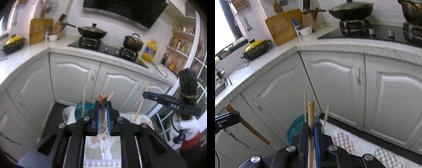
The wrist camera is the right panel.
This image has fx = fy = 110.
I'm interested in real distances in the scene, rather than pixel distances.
The segment joining pixel (x=347, y=51) and pixel (x=348, y=62) has a length of 7.2cm.
From the viewpoint of this photo, pixel (x=348, y=62) is 56.0cm away.
Pixel (x=270, y=150) appears at a camera distance of 72.0cm.
Pixel (x=270, y=150) lies at a distance from pixel (x=290, y=72) of about 62.5cm.
